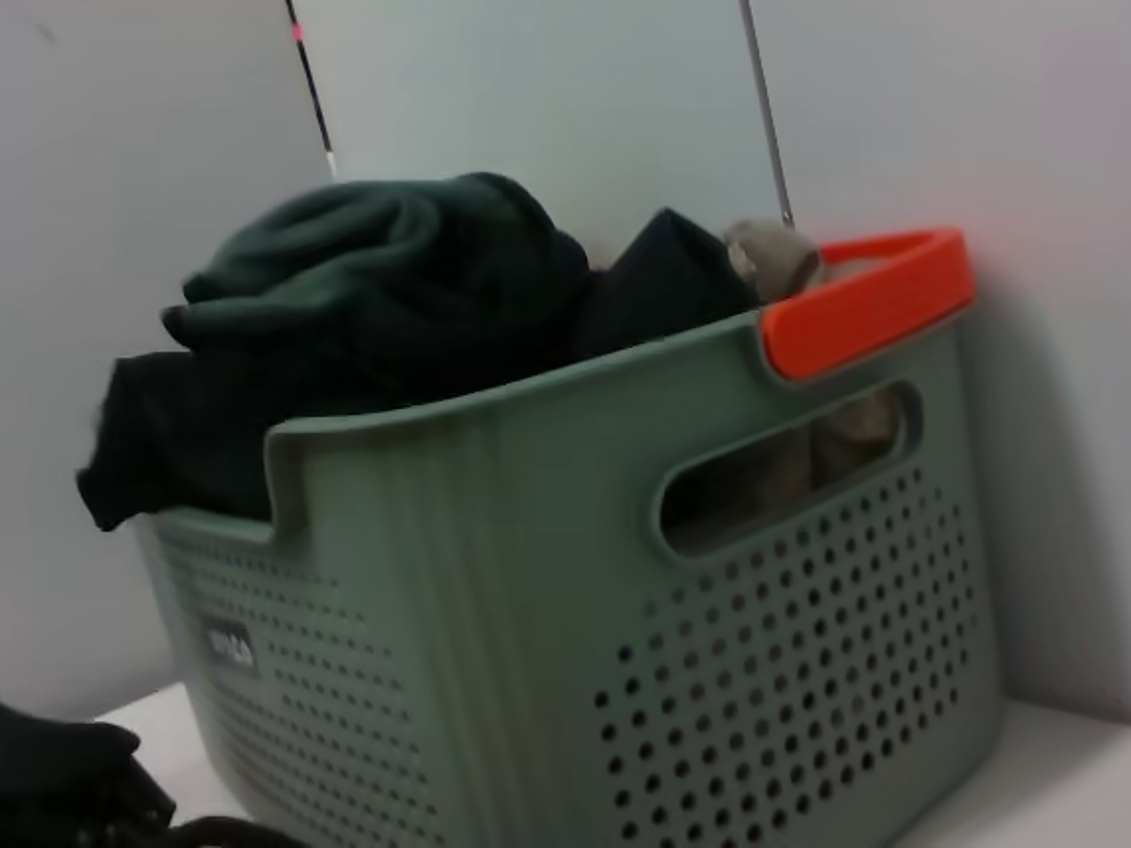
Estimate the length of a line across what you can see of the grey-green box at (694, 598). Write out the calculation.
Physical size ≈ 33.7 cm
Opposite edges: (212, 757), (977, 505)
Size in the image = √((977 − 212)² + (757 − 505)²) = 805 px
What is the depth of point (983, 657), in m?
0.48
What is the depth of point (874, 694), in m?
0.43
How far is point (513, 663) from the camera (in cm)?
34.2
